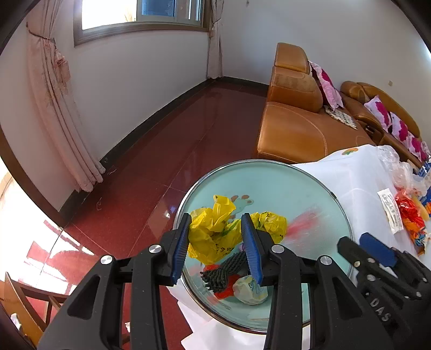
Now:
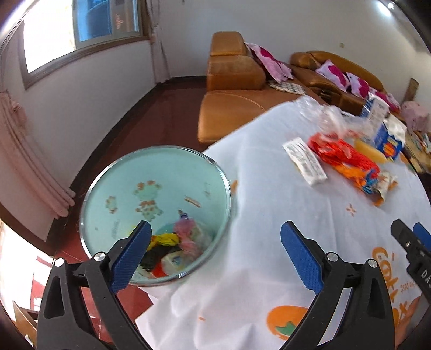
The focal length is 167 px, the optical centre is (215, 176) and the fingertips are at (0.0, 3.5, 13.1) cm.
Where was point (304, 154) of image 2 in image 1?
[394, 206]
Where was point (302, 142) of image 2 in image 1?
[390, 194]
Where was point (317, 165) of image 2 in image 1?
[399, 218]
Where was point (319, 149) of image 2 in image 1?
[400, 203]
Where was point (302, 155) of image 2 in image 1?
[392, 207]
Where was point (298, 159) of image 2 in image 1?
[390, 210]
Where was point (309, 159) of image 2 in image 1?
[396, 211]
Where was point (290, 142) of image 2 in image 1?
[382, 190]
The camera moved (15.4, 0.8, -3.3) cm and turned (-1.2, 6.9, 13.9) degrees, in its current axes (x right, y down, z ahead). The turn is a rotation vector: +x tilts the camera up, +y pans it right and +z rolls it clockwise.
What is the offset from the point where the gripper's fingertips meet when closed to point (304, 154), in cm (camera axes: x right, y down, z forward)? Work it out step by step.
Same point in image 1: (394, 206)
Lens distortion: too large to triangulate
Estimated depth ≈ 21.7 cm
Right of the camera ≈ 13.0 cm
Down from the camera ≈ -3.3 cm
Offset = (right, down, depth) − fingertips = (13.0, -3.3, 21.7) − (0.0, 3.5, 13.1) = (13.0, -6.8, 8.6) cm
If I closed now, would that point be between the fingertips? no
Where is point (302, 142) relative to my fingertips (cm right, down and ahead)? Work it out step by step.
Same point in image 1: (390, 194)
Lens distortion: too large to triangulate
Estimated depth ≈ 23.9 cm
Right of the camera ≈ 13.9 cm
Down from the camera ≈ -5.5 cm
Offset = (right, down, depth) − fingertips = (13.9, -5.5, 23.9) − (0.0, 3.5, 13.1) = (13.9, -9.0, 10.8) cm
If I closed now, would that point be between the fingertips? no
